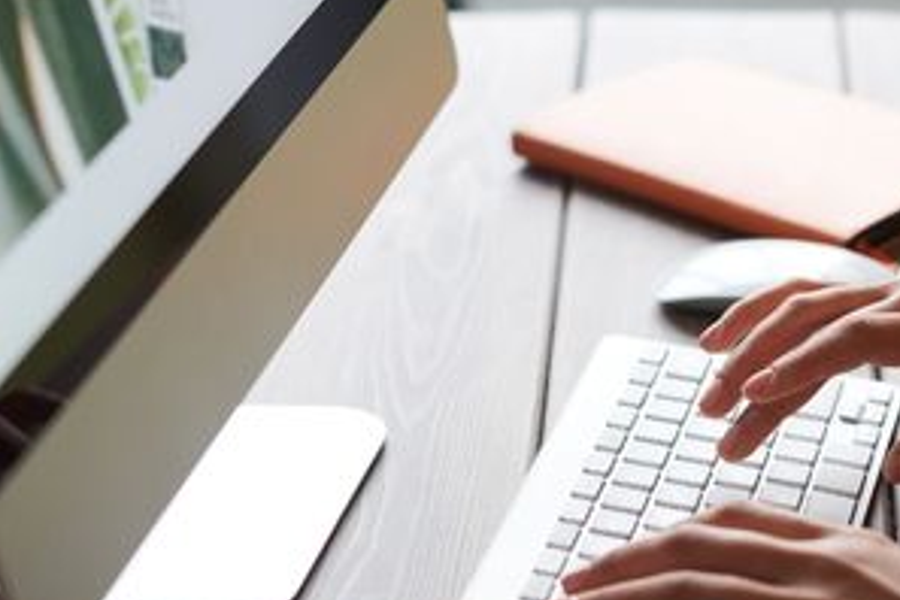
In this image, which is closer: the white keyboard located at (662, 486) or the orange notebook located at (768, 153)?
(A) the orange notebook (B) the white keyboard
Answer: B
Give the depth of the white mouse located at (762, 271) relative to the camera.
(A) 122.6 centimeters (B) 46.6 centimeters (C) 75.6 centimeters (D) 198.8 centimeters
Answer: A
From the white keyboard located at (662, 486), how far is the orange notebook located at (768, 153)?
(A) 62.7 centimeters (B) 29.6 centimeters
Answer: B
